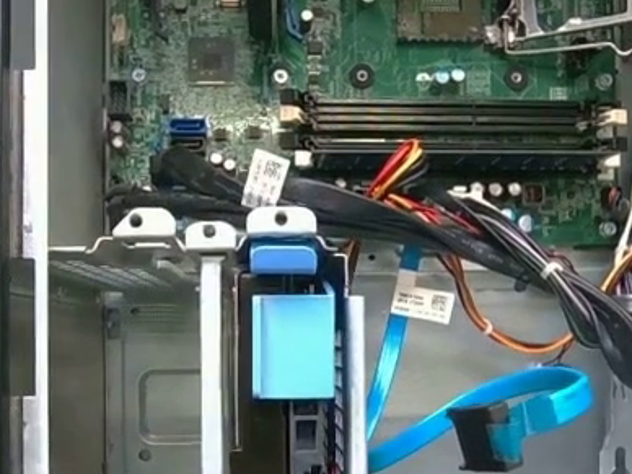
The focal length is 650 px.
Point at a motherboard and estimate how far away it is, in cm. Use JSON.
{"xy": [320, 43], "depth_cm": 30.4}
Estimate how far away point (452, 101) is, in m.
0.300
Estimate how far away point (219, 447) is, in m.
0.164
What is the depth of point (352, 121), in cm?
29.7
